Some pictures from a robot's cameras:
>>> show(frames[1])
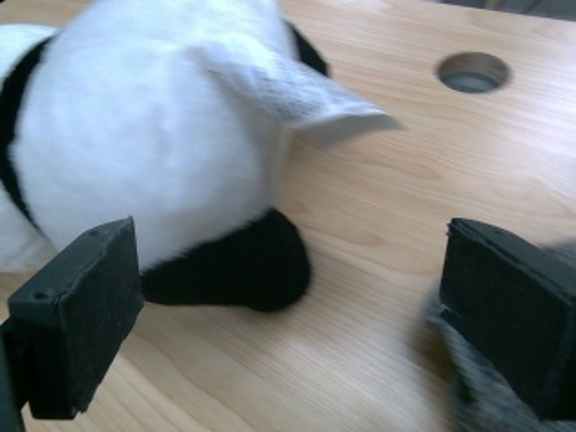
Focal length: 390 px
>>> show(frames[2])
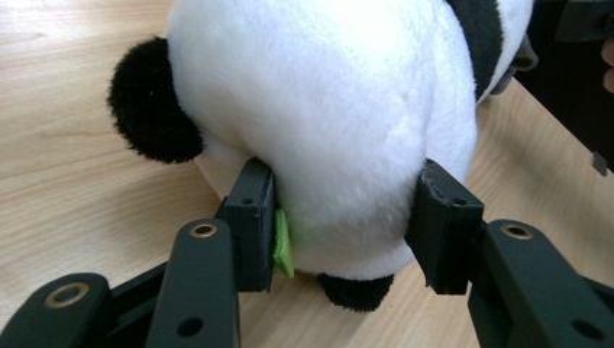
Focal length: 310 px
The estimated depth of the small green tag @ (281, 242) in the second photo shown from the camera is 8.5cm.
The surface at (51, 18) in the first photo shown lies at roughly 41.8cm from the camera.
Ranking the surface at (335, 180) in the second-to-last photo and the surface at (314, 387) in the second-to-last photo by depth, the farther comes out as the surface at (335, 180) in the second-to-last photo.
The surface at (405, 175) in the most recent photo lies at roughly 8.6cm from the camera.
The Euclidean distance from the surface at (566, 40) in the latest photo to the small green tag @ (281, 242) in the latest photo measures 23.2cm.
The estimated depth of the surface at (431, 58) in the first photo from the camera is 30.5cm.
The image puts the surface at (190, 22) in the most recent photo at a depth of 9.5cm.
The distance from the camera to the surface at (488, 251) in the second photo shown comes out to 6.5cm.
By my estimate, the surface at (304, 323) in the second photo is 13.9cm from the camera.
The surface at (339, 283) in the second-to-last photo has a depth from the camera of 20.5cm.
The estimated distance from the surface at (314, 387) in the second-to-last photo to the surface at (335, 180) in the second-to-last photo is 12.2cm.
